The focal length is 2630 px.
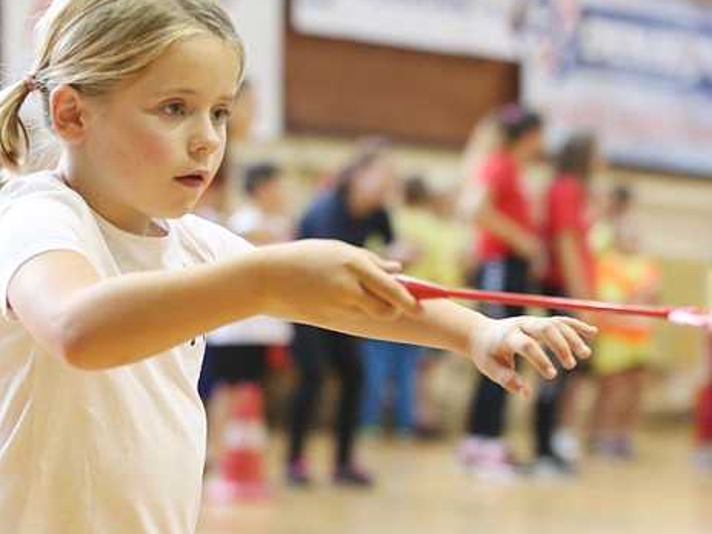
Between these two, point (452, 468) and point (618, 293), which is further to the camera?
point (618, 293)

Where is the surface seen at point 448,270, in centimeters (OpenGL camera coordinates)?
(55, -2, -1580)

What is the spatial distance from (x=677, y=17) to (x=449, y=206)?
433 centimetres

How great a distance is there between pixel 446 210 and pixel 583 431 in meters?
2.42

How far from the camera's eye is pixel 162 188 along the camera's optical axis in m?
2.81

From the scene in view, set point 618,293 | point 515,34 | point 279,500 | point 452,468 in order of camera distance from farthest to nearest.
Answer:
1. point 515,34
2. point 618,293
3. point 452,468
4. point 279,500

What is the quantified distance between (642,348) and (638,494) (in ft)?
12.8

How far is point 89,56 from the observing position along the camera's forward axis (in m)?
2.84

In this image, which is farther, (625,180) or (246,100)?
(625,180)

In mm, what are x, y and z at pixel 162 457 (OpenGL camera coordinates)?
(-213, -210, -2886)

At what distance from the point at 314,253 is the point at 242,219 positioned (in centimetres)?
864

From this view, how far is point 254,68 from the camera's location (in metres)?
16.1

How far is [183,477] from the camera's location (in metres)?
2.95

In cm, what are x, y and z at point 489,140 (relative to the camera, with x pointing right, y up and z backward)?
(62, 58, -1214)

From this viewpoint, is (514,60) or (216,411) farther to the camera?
(514,60)

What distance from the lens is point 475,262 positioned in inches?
475

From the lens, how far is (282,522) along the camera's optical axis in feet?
29.6

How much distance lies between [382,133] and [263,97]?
69.5 inches

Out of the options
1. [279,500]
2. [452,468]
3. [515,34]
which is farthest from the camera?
[515,34]

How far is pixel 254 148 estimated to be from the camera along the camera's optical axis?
1651cm

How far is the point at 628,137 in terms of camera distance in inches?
772

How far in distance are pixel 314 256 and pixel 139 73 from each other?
66 cm

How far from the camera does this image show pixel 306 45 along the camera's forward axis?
56.2 ft
